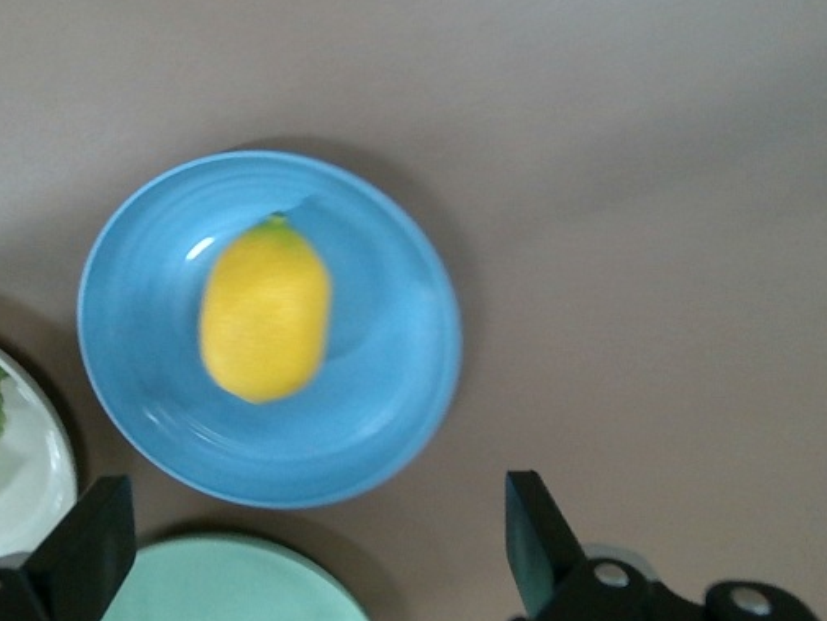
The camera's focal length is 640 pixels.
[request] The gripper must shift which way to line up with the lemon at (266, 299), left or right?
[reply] Should be left.
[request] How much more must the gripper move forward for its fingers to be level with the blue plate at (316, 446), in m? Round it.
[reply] 0.19 m or so.
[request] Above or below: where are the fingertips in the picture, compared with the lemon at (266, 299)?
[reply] The fingertips appear below the lemon at (266, 299) in the picture.
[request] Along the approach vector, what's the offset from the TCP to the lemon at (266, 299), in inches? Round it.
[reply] About 5 in along the axis.
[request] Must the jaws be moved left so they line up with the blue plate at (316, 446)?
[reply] yes
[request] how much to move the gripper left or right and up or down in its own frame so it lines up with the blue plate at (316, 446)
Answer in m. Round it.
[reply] Go 0.01 m left and 0.08 m down.
